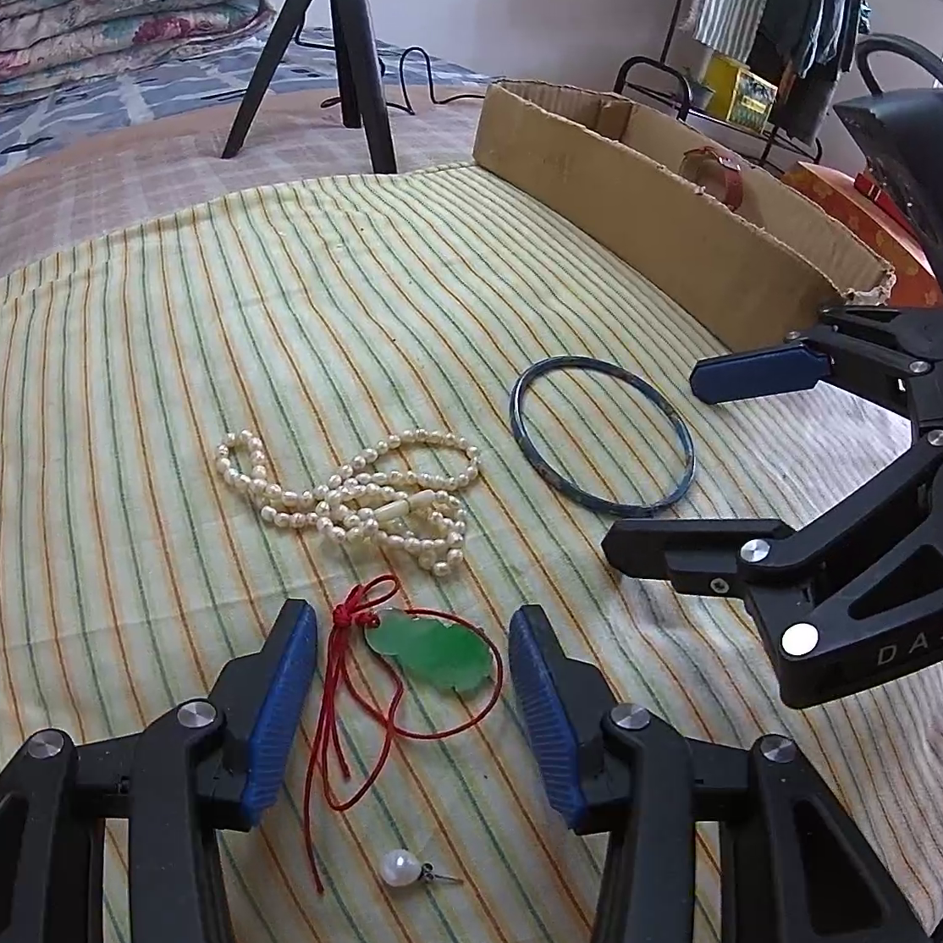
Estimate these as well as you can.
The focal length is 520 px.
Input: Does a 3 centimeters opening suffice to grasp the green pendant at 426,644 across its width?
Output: yes
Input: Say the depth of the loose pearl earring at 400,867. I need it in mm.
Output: 88 millimeters
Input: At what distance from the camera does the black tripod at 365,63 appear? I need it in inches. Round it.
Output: 10 inches
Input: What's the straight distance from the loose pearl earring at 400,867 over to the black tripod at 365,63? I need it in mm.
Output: 372 millimeters
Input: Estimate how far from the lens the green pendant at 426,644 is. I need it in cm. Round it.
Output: 12 centimeters
